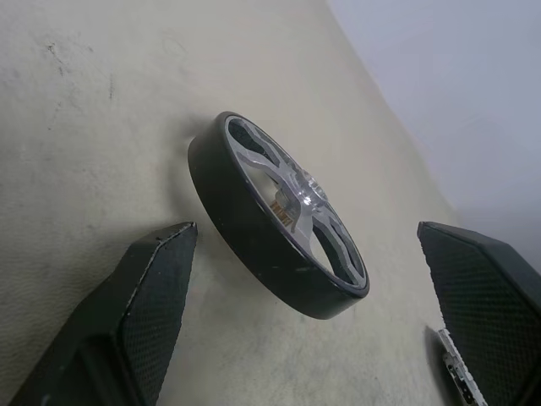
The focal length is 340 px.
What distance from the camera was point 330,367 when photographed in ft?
0.470

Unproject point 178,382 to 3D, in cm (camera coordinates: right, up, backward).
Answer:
(-2.4, -4.7, -8.5)

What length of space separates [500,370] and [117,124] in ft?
0.403

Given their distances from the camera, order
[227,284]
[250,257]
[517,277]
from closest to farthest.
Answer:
[517,277] < [250,257] < [227,284]

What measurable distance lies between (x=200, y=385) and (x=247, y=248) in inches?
1.55

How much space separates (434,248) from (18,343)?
102 mm

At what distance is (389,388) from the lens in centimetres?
17.8

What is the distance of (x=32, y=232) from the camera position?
0.077m

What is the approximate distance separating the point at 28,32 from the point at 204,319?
0.102 meters

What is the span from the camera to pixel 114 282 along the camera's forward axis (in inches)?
2.52

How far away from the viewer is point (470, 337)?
0.246 feet

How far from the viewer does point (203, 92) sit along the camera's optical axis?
15.7cm

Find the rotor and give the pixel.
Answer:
(279, 216)

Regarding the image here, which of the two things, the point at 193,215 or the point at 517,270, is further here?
the point at 193,215

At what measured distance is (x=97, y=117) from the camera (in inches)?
4.13

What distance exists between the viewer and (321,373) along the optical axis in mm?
136

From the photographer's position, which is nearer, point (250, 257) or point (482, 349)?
point (482, 349)

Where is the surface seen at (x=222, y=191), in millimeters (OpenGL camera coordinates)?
(-14, 3, -95)
